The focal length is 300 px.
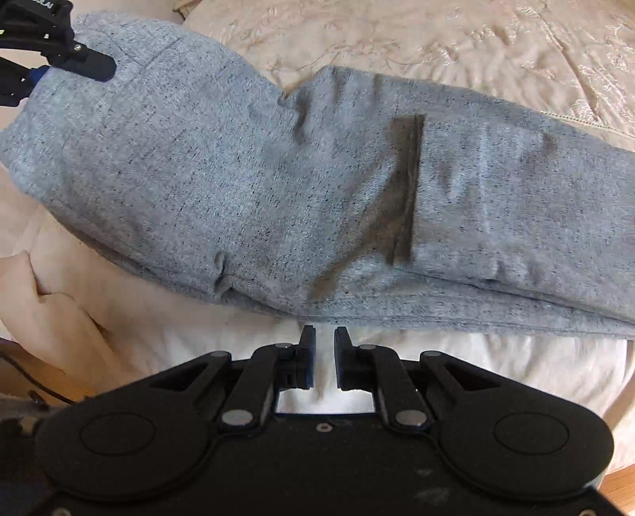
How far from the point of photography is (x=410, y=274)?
18.2cm

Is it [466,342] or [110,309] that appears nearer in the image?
[466,342]

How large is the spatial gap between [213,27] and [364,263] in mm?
646

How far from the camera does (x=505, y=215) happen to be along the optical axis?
18.4cm

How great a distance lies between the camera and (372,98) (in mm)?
233

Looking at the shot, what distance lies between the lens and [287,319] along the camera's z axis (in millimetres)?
198

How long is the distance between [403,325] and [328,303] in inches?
1.92

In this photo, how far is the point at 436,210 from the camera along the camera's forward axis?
7.27 inches

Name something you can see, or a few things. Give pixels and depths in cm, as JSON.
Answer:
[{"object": "grey speckled pants", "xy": [277, 167], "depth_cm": 24.8}]

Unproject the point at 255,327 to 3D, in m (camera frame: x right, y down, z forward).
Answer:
(-0.051, 0.047, 0.204)

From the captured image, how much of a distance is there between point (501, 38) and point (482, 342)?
15.21 inches

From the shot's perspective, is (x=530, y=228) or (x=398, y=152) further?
(x=398, y=152)

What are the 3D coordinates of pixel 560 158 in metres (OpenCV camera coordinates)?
(0.199, -0.088, 0.180)

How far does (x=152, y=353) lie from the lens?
0.222 meters

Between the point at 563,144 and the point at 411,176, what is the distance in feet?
0.503

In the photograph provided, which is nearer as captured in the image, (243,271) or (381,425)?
(381,425)

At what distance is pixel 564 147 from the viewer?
0.595 ft

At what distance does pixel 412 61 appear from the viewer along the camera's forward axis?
0.880ft
